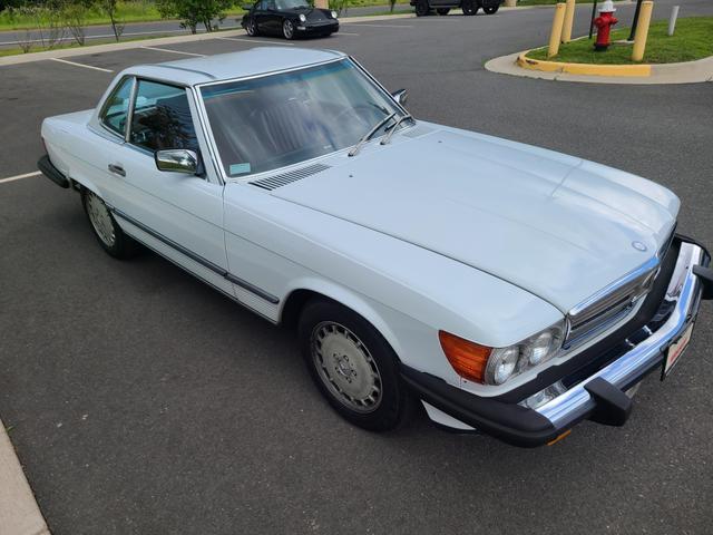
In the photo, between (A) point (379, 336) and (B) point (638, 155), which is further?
(B) point (638, 155)

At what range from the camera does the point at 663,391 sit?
2.80 meters

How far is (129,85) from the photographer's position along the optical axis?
3.89 m

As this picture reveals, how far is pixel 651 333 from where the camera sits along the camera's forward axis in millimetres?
2395

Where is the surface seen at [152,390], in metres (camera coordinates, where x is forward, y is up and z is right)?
(3.07, -0.70, -1.16)

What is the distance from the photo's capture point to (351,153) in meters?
3.18

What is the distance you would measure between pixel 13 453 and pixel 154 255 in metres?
2.17

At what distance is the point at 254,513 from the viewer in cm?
232

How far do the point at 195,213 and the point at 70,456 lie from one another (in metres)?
1.40

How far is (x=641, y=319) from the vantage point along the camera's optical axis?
241 centimetres

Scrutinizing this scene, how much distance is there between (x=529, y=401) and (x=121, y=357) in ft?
8.13

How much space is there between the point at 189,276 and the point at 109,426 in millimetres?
1603

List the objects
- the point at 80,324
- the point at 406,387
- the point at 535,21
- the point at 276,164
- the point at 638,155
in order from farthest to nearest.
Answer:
1. the point at 535,21
2. the point at 638,155
3. the point at 80,324
4. the point at 276,164
5. the point at 406,387

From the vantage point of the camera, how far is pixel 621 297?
7.43 feet

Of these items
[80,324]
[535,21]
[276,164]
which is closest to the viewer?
[276,164]

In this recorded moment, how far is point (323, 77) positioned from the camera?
351cm

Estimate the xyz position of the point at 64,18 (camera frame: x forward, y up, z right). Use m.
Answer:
(19.50, 8.97, -10.54)

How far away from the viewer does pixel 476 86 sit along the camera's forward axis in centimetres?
972

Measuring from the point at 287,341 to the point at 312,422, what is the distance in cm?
75

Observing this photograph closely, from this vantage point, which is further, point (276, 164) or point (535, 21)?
point (535, 21)

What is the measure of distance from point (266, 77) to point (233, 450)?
2163 mm

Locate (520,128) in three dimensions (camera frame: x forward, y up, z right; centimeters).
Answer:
(715, 183, 217)
